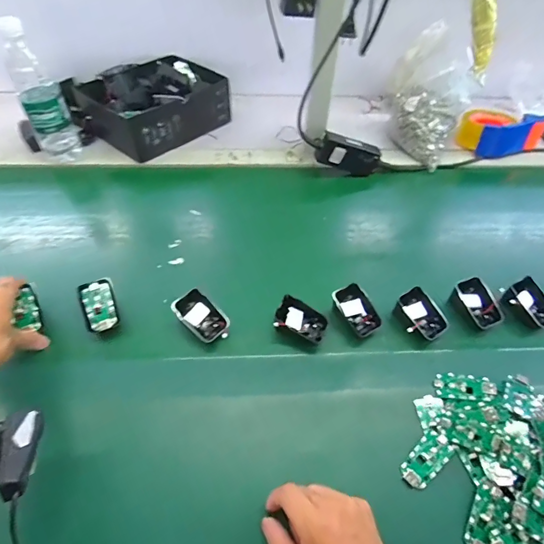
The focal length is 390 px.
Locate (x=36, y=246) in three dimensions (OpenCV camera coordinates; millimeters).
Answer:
(-361, -39, 596)

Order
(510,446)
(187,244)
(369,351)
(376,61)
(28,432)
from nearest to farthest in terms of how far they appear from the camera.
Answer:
(28,432) → (510,446) → (369,351) → (187,244) → (376,61)

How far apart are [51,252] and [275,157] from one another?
0.424m

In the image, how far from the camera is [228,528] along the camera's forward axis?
0.469m

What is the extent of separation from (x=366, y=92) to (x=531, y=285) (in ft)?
2.174

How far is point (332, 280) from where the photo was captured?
660 millimetres

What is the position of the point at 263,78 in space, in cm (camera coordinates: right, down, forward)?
(-1.9, -45.4, 91.2)

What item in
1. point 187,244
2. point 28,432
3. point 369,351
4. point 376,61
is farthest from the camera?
point 376,61

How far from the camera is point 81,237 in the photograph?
62.0cm

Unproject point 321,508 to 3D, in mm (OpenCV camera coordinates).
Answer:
(44, 210, 345)

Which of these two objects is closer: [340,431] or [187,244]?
[340,431]

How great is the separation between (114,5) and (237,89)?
12.66 inches

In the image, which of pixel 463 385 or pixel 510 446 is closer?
pixel 510 446

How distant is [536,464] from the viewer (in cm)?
40.3

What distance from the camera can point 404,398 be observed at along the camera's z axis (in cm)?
47.9

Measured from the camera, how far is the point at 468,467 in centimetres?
41.9

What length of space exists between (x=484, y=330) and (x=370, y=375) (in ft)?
0.563

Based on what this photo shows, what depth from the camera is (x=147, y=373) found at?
1.674 feet

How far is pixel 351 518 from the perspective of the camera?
13.67 inches

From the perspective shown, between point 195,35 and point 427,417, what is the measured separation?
36.36 inches

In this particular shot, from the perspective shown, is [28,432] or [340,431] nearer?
[28,432]

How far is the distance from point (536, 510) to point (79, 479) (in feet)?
1.541

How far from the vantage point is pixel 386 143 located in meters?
0.815
